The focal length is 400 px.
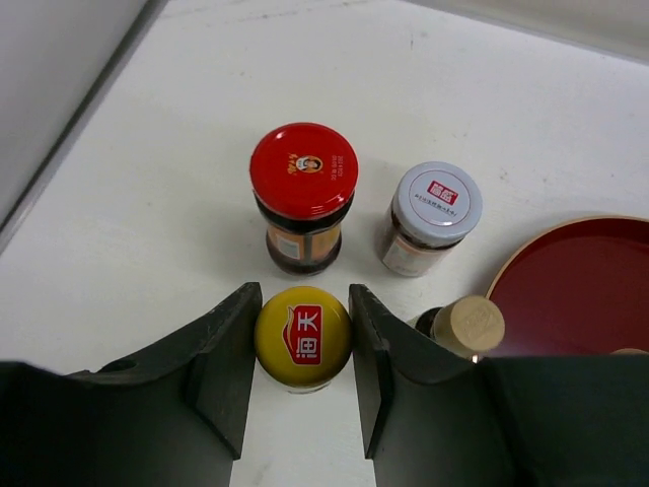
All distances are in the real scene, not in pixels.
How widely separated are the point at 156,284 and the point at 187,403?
30.0 centimetres

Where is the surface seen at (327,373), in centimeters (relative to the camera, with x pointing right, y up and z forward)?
(0.3, -3.8, 12.0)

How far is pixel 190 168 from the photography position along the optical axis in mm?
389

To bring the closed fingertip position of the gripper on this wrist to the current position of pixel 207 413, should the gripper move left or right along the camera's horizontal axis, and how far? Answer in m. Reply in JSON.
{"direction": "left", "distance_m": 0.018}

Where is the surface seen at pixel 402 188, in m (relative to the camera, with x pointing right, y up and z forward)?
(0.060, 0.043, 0.280)

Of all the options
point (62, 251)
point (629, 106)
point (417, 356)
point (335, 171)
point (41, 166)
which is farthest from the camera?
point (629, 106)

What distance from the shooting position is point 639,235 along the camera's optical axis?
36.5cm

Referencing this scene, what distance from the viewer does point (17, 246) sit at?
0.36 metres

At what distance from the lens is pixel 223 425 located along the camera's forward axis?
95mm

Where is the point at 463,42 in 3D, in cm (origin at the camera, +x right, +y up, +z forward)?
(17.3, 24.3, 46.0)

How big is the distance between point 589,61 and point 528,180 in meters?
0.19

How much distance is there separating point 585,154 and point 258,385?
0.40 meters

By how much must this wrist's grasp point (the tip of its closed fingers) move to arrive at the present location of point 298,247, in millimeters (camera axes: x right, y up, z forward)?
(-9, 18, 137)

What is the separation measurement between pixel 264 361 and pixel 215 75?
394 mm

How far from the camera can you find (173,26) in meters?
0.46

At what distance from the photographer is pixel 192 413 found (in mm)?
74

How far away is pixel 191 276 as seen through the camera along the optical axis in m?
0.35

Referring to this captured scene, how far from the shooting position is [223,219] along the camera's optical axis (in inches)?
14.60

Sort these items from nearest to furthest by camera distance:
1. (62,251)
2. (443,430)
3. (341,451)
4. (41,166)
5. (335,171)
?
(443,430)
(335,171)
(341,451)
(62,251)
(41,166)

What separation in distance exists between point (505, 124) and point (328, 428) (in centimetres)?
35.4

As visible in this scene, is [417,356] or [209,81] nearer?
[417,356]

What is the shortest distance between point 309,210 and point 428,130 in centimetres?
24.3

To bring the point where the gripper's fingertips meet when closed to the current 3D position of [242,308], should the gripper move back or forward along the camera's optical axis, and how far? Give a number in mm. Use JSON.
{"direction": "back", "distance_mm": 31}

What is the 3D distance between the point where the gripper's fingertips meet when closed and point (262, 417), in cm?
20.4

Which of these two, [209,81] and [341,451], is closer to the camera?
[341,451]

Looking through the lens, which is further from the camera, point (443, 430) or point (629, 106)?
point (629, 106)

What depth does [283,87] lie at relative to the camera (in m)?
0.43
